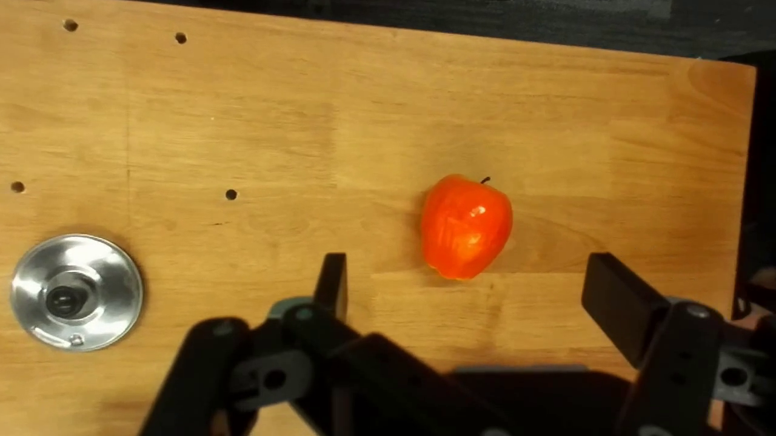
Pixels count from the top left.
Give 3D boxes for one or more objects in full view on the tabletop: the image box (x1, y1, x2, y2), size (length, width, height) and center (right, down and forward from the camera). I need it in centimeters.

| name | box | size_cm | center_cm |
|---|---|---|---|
| silver metal pot lid | [10, 234, 143, 352] | [9.4, 8.9, 2.6] | [-24.3, 5.8, 34.7] |

